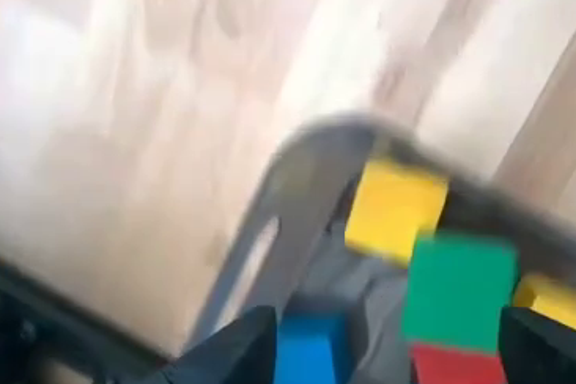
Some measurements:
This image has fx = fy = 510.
Question: Would shifting the green cube at x=463, y=266 a little to the left in the picture bring it closer to the blue cube at x=312, y=372 there?
Answer: Yes.

Question: If a pointer moved straight across the picture from right to left, would it pass the green cube at x=463, y=266 before the blue cube at x=312, y=372?
Answer: Yes.

Question: If this photo were flipped top-to-bottom, on which side of centre would the red block at x=460, y=373 be: left or right?
Answer: Right.

Question: If x were measured rightward from the left edge, which of the yellow cube at x=400, y=191 and the image centre would have the higher x, the centre or the object?
Answer: The object.

